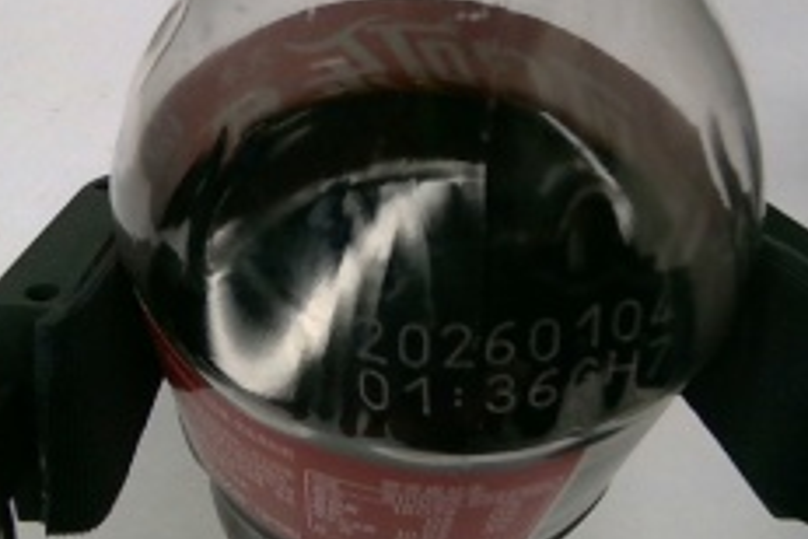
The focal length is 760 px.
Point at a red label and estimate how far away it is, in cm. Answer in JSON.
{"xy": [393, 519], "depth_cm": 7.6}
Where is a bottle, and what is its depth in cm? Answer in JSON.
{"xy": [438, 204], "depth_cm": 6.5}
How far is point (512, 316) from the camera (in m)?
0.07
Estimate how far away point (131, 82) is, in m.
0.28
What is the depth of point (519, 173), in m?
0.07
